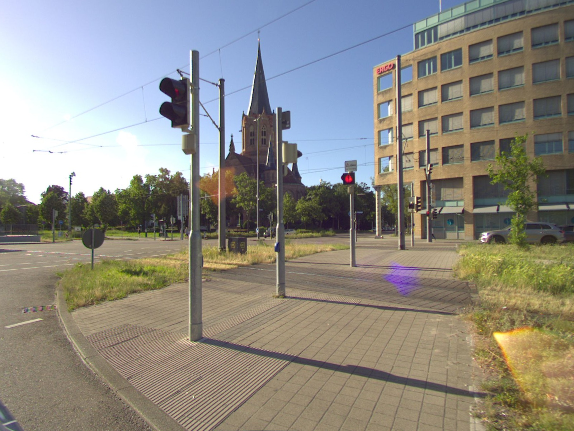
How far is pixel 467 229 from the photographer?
40154 millimetres

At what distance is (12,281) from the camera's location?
346 inches

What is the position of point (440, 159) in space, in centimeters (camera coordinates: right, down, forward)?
(1741, -627, 4213)

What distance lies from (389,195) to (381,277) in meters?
51.4

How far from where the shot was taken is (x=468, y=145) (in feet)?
132

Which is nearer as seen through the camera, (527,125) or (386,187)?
(527,125)

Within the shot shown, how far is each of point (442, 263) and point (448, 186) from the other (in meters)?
32.9

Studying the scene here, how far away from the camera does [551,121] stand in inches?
1434

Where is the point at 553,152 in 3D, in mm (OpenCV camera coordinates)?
(25858, -5942, 36666)

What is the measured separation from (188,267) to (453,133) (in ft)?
126

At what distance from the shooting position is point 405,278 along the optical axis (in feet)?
30.0

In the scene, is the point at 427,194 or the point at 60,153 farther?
the point at 427,194

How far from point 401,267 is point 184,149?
8941 mm

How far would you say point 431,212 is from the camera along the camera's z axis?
38.5m

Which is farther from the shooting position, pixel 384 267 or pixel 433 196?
pixel 433 196

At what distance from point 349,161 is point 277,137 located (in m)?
5.23

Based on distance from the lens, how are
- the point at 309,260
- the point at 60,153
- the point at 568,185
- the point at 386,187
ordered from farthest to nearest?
the point at 386,187 > the point at 568,185 > the point at 60,153 > the point at 309,260

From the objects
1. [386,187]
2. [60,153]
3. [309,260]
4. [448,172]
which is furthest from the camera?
[386,187]

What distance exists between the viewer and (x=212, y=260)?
44.5ft

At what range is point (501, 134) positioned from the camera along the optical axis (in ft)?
127

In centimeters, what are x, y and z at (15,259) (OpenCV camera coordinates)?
(-1191, 189, 1501)

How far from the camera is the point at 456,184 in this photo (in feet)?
136

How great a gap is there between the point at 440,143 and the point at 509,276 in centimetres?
3654
